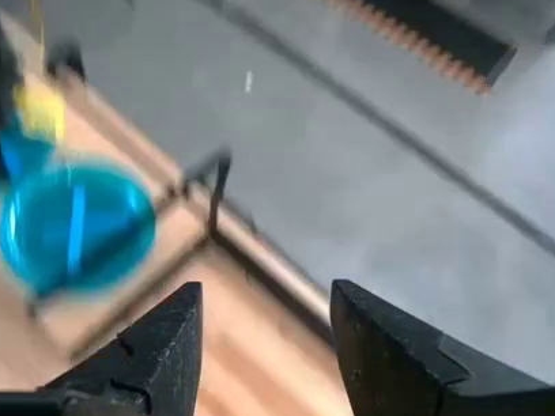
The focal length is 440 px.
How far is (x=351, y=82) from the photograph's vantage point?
6.980 ft

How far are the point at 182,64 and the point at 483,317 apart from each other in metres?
1.562

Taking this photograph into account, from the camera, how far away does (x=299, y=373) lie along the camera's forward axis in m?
0.481

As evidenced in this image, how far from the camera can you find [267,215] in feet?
5.332

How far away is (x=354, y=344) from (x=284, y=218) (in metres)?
1.550

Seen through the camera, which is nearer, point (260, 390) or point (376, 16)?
point (260, 390)

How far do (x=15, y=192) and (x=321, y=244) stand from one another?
1265mm

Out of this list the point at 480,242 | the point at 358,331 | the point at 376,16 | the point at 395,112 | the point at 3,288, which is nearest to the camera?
the point at 358,331

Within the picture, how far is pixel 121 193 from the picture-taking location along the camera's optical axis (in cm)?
48.0

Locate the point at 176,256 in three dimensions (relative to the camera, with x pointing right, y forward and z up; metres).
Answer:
(-0.110, 0.466, -0.052)

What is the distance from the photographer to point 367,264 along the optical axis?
5.335ft

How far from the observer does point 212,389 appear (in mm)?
448

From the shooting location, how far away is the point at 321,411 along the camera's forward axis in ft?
1.528

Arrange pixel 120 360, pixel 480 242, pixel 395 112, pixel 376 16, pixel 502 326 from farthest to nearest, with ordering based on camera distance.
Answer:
pixel 376 16 → pixel 395 112 → pixel 480 242 → pixel 502 326 → pixel 120 360

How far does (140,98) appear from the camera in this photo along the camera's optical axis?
177.0cm

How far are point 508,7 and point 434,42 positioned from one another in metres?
0.712

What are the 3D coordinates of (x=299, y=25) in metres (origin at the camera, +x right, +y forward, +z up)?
(0.104, 2.266, 0.913)

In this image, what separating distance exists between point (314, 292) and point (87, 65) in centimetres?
167.3

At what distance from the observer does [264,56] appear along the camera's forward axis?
2085 mm

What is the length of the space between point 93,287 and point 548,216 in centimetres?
203.9

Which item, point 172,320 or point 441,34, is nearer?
point 172,320

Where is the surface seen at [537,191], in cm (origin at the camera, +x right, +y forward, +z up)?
(111.8, 204.8, 7.0)
